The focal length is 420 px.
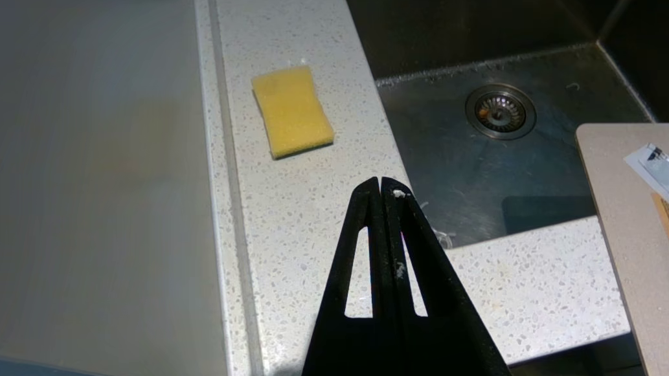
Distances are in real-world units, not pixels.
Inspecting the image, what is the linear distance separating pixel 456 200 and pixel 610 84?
0.373 meters

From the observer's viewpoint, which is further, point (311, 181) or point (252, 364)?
point (311, 181)

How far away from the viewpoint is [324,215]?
365 millimetres

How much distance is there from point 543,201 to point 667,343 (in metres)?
0.330

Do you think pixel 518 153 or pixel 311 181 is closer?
pixel 311 181

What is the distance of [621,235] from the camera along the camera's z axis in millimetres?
345

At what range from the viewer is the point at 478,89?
721 millimetres

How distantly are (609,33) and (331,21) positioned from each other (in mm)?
549

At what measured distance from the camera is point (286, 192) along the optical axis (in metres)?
0.377

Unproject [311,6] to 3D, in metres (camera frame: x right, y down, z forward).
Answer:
(-0.026, -0.212, 0.501)

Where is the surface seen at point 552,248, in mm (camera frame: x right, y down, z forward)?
(183, 51, 343)

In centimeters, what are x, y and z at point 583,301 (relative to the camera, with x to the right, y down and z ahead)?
(19.7, 9.0, 32.0)

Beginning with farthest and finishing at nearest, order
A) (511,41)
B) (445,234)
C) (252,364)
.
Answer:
1. (511,41)
2. (445,234)
3. (252,364)

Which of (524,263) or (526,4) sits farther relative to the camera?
(526,4)

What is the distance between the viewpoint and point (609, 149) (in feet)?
1.273

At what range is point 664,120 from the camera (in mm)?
657

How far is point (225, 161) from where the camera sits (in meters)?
0.353

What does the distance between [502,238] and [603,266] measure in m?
0.084

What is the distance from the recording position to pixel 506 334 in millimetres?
311

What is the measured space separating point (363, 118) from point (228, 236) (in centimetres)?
18.1

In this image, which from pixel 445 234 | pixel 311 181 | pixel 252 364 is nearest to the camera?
pixel 252 364

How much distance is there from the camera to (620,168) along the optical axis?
14.86 inches

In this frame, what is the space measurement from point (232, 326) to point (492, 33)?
0.651 meters
